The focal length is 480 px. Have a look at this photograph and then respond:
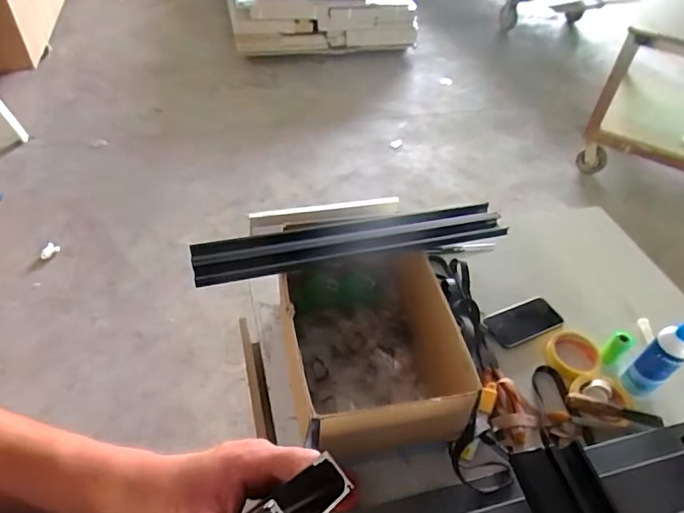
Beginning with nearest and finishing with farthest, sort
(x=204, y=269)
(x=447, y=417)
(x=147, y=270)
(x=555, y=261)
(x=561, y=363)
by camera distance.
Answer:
(x=447, y=417)
(x=204, y=269)
(x=561, y=363)
(x=555, y=261)
(x=147, y=270)

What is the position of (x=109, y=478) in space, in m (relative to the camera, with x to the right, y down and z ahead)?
(-0.160, 0.152, 0.333)

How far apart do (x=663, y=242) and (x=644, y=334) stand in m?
1.259

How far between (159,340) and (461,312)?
46.32 inches

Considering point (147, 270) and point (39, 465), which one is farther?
point (147, 270)

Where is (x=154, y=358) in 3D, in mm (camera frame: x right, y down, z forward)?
(-646, 354, 1673)

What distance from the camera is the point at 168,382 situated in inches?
63.90

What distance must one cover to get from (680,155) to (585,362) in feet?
6.088

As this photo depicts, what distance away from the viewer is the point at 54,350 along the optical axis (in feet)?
5.606

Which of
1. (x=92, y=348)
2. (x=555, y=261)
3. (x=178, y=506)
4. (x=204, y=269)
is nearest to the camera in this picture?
(x=178, y=506)

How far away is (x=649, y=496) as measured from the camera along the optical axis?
524 mm

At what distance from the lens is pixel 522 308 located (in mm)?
967

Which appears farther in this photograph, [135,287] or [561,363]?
[135,287]

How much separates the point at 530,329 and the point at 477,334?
0.405 ft

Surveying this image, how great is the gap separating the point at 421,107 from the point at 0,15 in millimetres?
2085

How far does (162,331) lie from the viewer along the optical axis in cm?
171.6

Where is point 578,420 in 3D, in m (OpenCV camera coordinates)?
(0.375, 0.260, 0.768)

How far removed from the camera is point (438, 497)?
2.187ft

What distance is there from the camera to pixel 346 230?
31.72 inches

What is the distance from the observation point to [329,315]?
86.4 centimetres

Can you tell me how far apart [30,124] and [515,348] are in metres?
2.518

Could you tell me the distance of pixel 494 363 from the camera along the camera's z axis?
2.900ft

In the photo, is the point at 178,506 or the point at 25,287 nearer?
the point at 178,506
